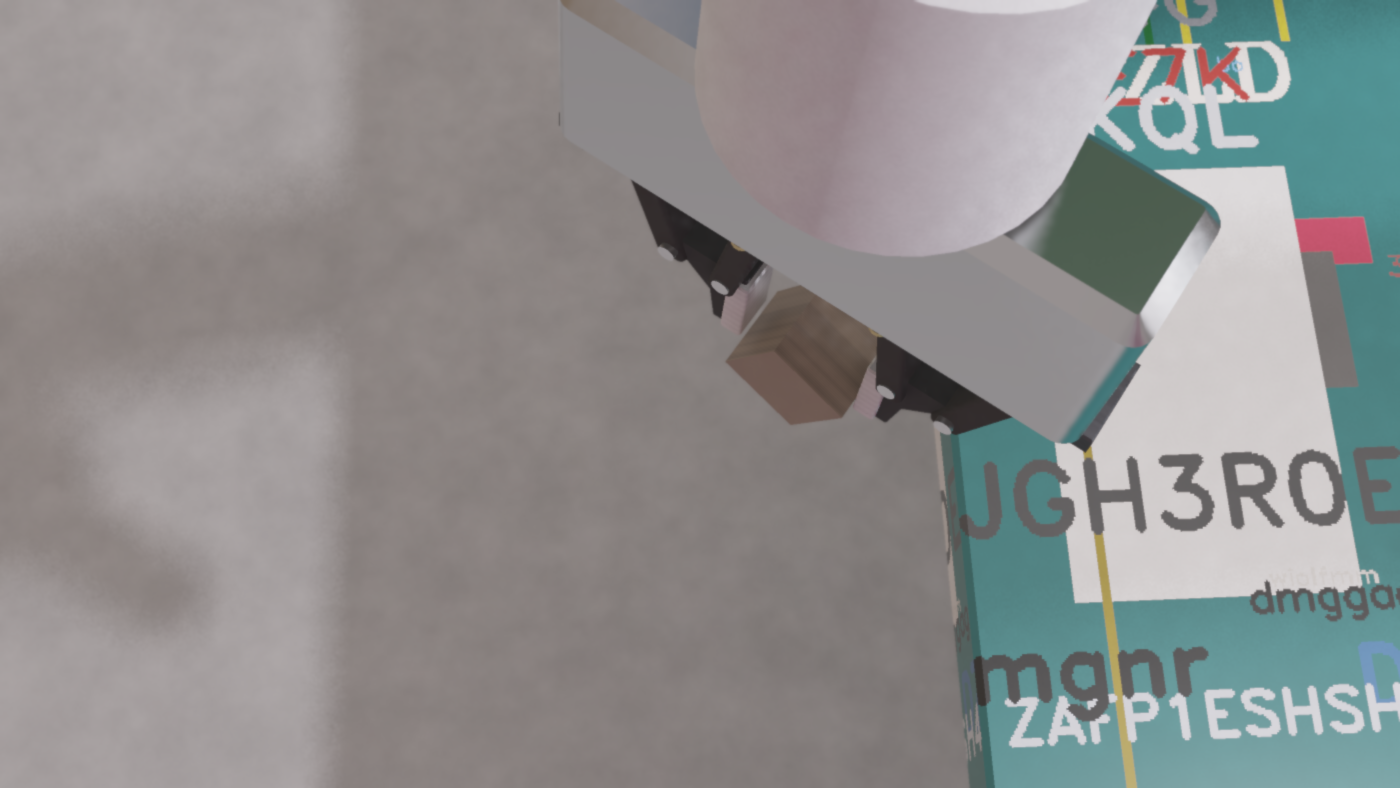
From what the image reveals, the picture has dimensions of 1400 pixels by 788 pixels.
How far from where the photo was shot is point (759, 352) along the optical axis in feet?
1.302

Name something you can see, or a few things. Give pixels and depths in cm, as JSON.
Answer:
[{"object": "cube", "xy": [805, 356], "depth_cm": 39.4}]

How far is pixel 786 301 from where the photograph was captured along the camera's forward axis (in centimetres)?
40.9

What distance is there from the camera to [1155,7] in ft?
1.796

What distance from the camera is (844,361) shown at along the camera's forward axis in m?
0.399

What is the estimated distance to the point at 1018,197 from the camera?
280 millimetres

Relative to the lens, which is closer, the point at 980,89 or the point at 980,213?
the point at 980,89

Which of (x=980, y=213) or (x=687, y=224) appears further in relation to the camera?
(x=687, y=224)

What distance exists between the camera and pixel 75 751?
4.230 feet

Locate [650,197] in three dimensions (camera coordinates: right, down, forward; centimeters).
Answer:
(-1.1, -4.4, 37.7)

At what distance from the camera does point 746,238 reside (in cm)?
34.2

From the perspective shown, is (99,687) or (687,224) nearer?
(687,224)

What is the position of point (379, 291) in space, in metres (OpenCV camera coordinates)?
(-0.271, -0.087, 1.428)

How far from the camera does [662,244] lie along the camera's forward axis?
1.281ft

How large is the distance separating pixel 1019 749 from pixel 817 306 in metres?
0.148

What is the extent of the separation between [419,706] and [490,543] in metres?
0.139

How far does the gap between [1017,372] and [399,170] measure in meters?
1.207

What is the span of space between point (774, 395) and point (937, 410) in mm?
46
